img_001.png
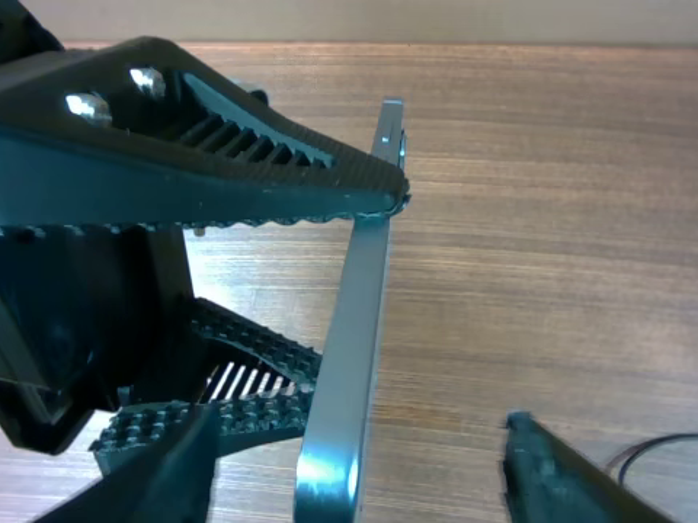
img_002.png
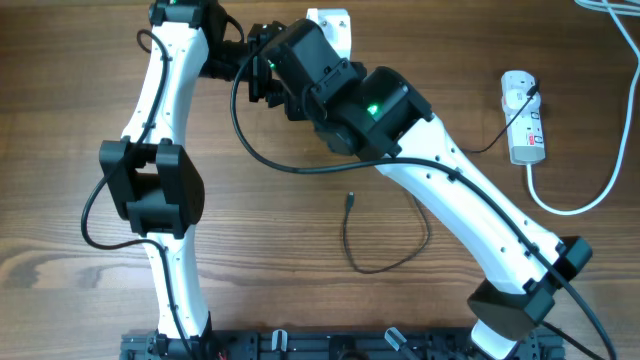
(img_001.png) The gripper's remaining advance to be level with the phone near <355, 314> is 1.2 centimeters.
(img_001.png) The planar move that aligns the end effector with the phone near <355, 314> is 0.1 centimeters to the left and 2.1 centimeters up.
